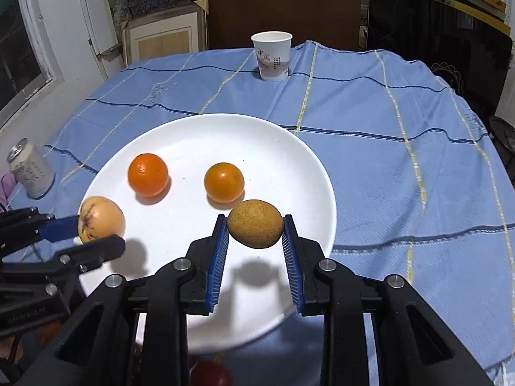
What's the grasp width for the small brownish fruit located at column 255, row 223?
Around 2.7 cm, I'd say.
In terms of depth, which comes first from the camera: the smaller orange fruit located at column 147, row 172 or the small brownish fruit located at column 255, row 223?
The small brownish fruit sits closer.
